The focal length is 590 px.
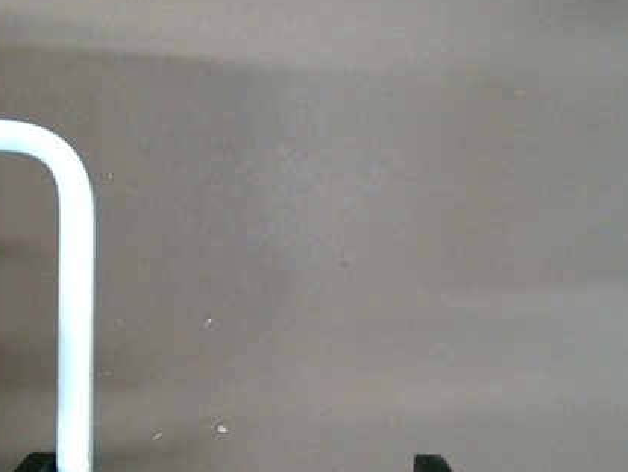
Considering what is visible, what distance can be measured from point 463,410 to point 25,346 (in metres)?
0.228

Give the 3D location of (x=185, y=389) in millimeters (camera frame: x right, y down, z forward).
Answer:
(-64, 76, 285)

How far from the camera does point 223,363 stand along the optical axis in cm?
29.0

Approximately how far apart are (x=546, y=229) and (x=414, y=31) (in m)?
0.131

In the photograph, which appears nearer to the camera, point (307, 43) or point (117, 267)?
point (117, 267)

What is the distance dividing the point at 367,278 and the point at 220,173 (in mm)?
93

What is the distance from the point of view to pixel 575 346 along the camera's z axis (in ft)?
1.105

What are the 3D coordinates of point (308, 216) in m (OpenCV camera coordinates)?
(-0.003, -0.010, 0.303)

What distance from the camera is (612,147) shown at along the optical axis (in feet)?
1.137

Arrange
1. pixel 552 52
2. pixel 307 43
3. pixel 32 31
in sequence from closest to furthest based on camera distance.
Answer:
pixel 32 31 < pixel 307 43 < pixel 552 52

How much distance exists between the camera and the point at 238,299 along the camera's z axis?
29.3 centimetres

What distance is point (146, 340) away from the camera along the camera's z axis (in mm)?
281

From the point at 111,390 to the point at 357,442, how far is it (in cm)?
12.8

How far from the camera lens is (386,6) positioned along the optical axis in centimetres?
31.7

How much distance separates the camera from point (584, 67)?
1.129 feet

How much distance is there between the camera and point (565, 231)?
338mm

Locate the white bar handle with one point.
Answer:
(76, 351)
